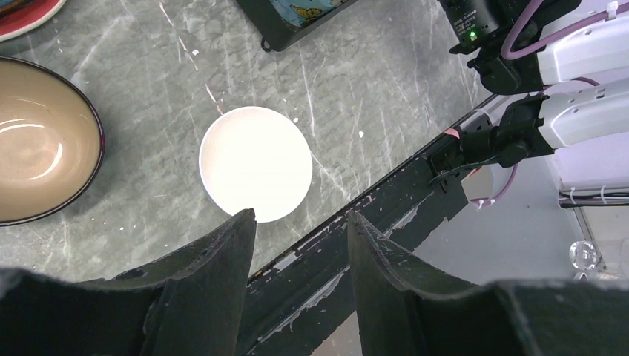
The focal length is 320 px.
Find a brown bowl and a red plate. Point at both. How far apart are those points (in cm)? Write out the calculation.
Brown bowl: pixel (51, 127), depth ~ 28.3 cm
Red plate: pixel (18, 22), depth ~ 26.9 cm
Offset in the image plane ~ 8.8 cm
Depth offset = 28.3 - 26.9 = 1.4 cm
Total distance = sqrt(offset in the image plane**2 + depth offset**2) = sqrt(8.8**2 + 1.4**2) = 8.9 cm
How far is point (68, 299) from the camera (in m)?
0.04
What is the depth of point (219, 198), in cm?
30.0
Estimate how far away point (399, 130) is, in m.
0.51
